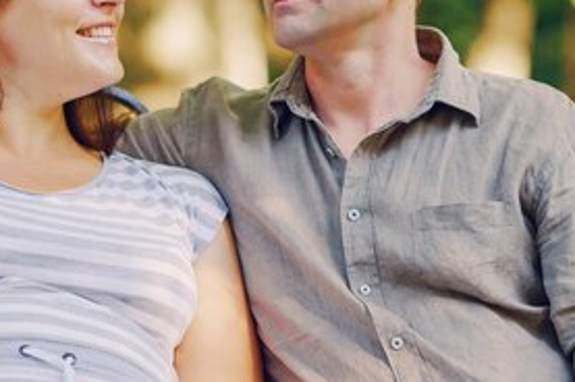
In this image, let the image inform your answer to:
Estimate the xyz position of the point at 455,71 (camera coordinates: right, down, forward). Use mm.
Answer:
(304, -216, 3426)

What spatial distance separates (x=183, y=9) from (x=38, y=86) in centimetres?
424

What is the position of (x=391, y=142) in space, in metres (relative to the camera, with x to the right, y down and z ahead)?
(0.18, -0.09, 3.38)

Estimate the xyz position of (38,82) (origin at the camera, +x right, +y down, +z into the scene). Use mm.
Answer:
(-443, -194, 3365)

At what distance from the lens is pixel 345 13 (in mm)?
3395

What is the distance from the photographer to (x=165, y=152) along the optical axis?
353 centimetres

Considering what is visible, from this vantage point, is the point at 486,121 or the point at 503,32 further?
the point at 503,32

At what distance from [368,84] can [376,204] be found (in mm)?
268

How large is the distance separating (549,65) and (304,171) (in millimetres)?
19915

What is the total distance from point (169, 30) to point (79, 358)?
4.51m

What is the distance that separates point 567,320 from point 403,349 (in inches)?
11.4

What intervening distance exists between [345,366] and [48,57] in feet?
2.46

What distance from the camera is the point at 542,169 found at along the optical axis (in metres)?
3.32

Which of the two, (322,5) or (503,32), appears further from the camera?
(503,32)

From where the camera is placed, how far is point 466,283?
3283mm

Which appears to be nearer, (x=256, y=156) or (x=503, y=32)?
(x=256, y=156)

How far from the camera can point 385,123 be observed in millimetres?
3403

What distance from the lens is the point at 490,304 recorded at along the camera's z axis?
3.31 metres

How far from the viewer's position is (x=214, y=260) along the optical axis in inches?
132

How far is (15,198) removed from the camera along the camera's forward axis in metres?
3.22

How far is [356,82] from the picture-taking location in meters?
3.44
